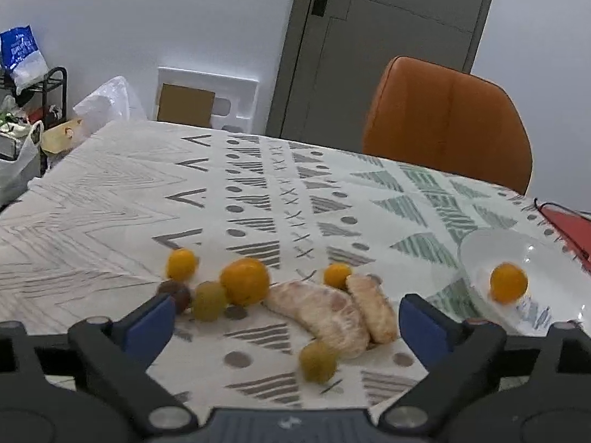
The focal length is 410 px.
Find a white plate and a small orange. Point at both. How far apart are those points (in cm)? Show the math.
White plate: pixel (563, 293), depth ~ 37.9 cm
Small orange: pixel (243, 278), depth ~ 28.8 cm
Offset in the image plane ~ 35.1 cm
Depth offset = 37.9 - 28.8 = 9.1 cm
Distance = sqrt(offset in the image plane**2 + depth offset**2) = sqrt(35.1**2 + 9.1**2) = 36.3 cm
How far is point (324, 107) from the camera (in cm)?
179.9
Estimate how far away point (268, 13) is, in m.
1.592
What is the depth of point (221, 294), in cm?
27.9
